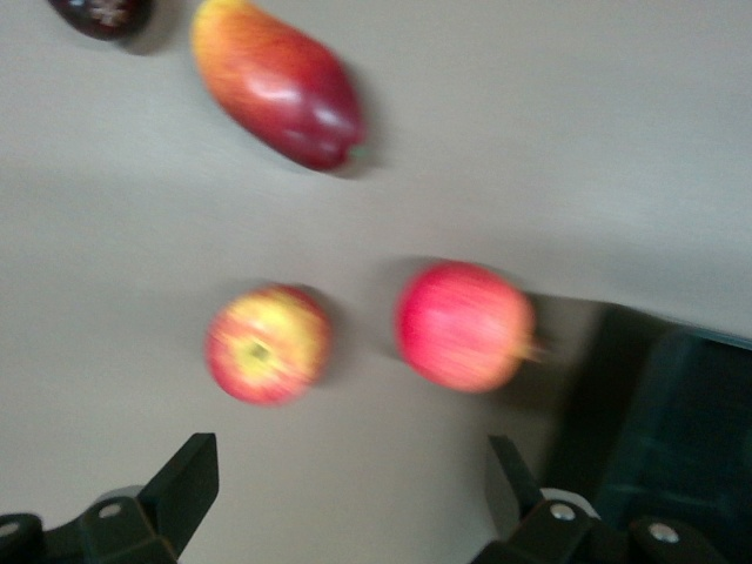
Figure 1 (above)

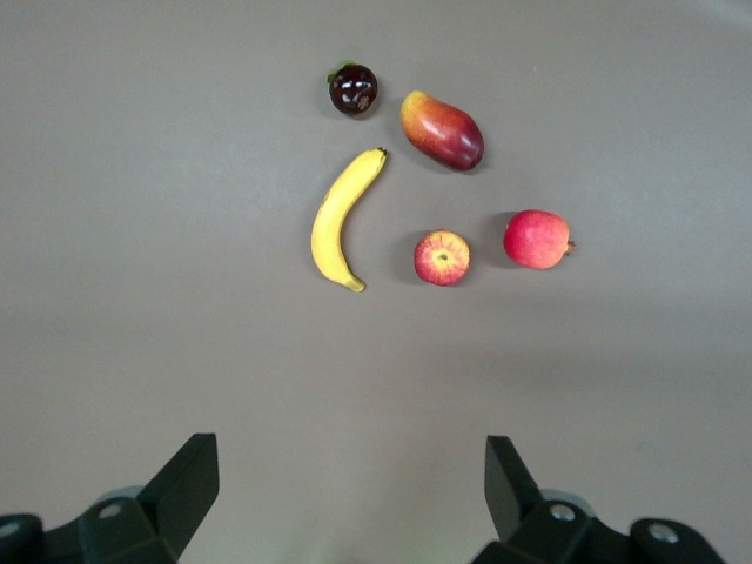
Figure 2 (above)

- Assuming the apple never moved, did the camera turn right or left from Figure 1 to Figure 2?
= left
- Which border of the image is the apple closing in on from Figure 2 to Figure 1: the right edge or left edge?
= left edge
